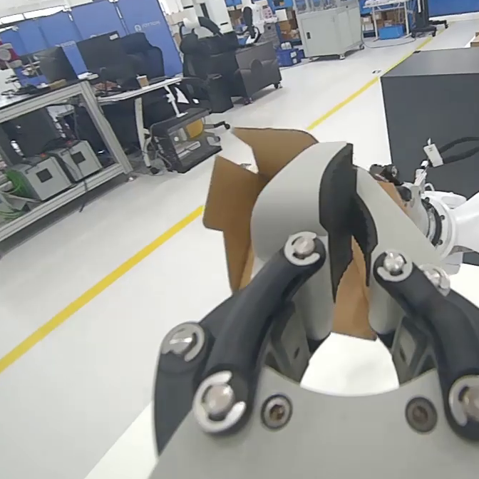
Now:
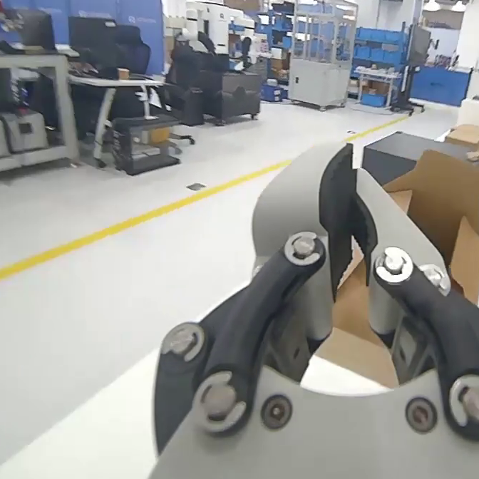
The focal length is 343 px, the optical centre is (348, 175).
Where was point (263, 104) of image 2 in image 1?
[282, 70]
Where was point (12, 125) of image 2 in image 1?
[65, 158]
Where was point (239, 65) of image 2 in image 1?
[248, 39]
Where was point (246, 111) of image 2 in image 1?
[268, 82]
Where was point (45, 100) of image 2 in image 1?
[86, 127]
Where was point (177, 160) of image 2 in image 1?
[219, 147]
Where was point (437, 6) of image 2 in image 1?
out of view
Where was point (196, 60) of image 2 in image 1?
[205, 46]
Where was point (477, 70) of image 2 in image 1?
out of view
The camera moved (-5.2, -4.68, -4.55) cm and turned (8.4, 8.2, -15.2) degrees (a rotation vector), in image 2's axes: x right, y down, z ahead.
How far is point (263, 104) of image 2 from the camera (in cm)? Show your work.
Match in image 1: (282, 70)
Lens distortion: small
With the camera's turn undone = (282, 70) rotated by (-8.4, -8.2, 15.2) degrees = (257, 100)
Parallax in x = 257 - 263 = -6 px, too small to triangulate
Estimated depth ≈ 654.9 cm
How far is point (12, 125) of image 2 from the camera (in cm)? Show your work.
Match in image 1: (65, 158)
Lens distortion: too large to triangulate
Estimated depth ≈ 236.6 cm
